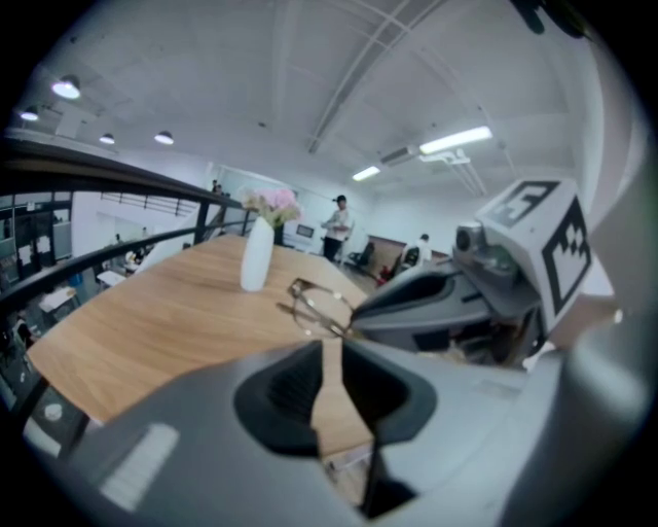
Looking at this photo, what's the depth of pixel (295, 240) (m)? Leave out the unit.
2.27

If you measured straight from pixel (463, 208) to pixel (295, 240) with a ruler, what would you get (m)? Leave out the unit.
3.59

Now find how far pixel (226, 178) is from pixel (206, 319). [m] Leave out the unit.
5.80

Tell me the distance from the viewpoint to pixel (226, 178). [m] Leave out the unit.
4.17

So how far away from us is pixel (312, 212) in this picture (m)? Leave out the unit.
5.13

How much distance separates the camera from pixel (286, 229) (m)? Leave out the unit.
2.22

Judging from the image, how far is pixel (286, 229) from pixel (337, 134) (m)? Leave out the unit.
2.99

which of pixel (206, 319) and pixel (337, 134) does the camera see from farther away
pixel (337, 134)

